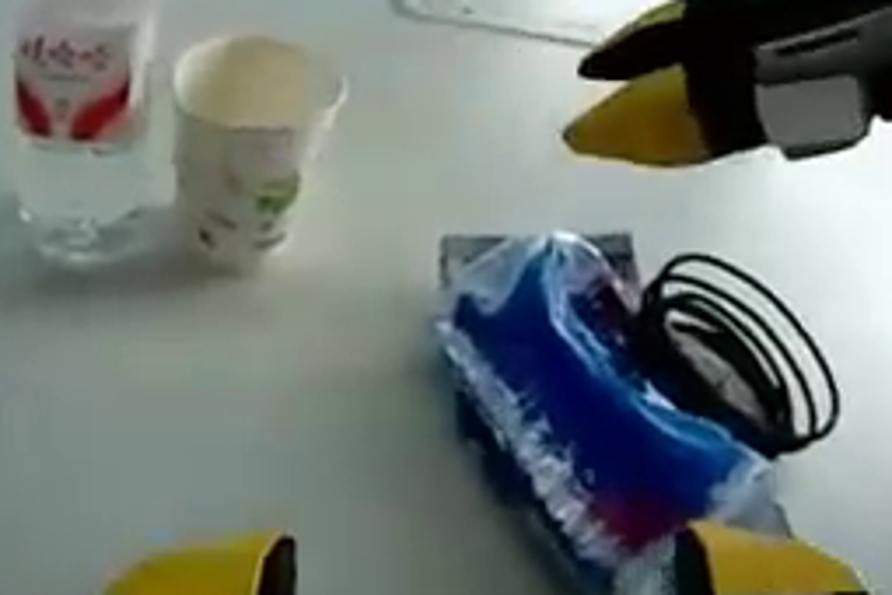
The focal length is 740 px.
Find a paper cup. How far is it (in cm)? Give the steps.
Position in the image: (260, 99)
Edge pixels: (193, 250), (276, 38)
Size in pixels = √((276 − 193)² + (250 − 38)²) = 228 px
Actual size ≈ 9.5 cm
Distance from the camera = focal length × actual size ÷ size in pixels = 740 × 9.5 ÷ 228 = 30.8 cm
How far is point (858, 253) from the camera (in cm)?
51.5
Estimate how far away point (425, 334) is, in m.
0.31
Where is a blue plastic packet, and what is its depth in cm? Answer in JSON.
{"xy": [585, 446], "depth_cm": 25.5}
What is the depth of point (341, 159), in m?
0.39
